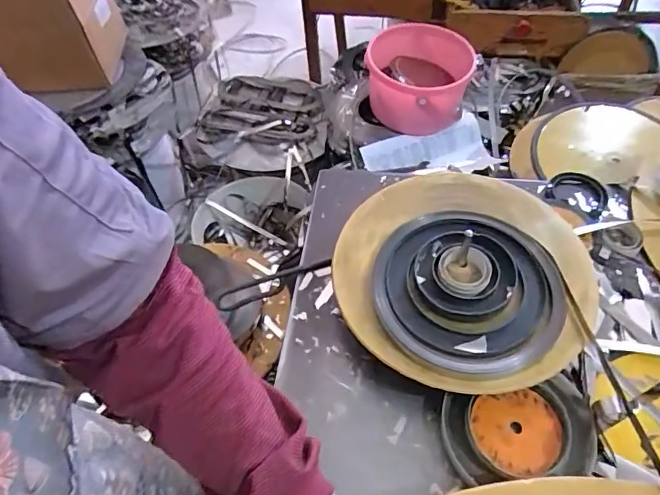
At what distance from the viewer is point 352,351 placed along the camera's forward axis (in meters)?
0.535

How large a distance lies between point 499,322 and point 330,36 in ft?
4.736

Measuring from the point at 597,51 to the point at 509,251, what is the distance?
83.6cm

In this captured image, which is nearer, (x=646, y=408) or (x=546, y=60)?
(x=646, y=408)

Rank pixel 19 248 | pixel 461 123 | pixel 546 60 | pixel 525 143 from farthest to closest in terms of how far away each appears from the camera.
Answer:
pixel 546 60 → pixel 461 123 → pixel 525 143 → pixel 19 248

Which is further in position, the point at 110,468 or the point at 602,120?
the point at 602,120

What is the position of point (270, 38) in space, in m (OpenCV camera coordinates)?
(-0.245, -0.873, 2.005)

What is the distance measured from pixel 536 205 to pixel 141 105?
43.21 inches

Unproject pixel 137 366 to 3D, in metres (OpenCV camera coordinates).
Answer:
(-0.120, 0.075, 0.312)

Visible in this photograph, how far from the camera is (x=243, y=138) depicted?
3.947ft

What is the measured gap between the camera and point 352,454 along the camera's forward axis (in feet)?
1.551

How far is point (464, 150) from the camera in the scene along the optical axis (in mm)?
1037

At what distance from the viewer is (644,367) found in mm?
486

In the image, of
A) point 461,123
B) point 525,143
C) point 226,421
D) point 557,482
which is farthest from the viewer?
point 461,123

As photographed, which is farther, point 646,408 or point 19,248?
point 646,408

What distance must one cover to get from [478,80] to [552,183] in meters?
0.517

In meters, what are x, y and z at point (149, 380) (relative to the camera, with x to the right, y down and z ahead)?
(-0.114, 0.085, 0.314)

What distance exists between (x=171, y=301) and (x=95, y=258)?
6.2 centimetres

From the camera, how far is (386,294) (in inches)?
19.68

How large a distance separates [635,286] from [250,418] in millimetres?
504

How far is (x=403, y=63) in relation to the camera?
1023 millimetres

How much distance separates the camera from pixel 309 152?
118.5cm

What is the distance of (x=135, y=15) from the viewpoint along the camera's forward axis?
1442 mm
